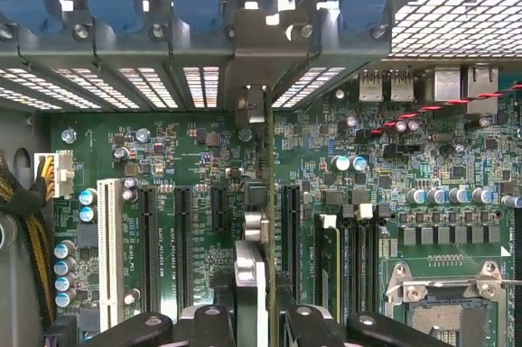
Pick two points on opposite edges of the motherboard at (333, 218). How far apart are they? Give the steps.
Real span ~ 27.4 cm
Opposite edges: (57, 199), (513, 231)
Span in pixels = sqrt((513 - 57)**2 + (231 - 199)**2) = 457 px
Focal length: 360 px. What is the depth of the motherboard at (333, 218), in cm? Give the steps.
Depth = focal length * real span / span in pixels = 360 * 27.4 / 457 = 21.6 cm
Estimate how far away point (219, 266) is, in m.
0.207
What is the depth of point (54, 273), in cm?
19.7
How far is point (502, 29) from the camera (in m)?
0.137
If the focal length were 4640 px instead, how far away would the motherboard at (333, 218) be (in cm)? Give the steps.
Depth = focal length * real span / span in pixels = 4640 * 27.4 / 457 = 278.2 cm
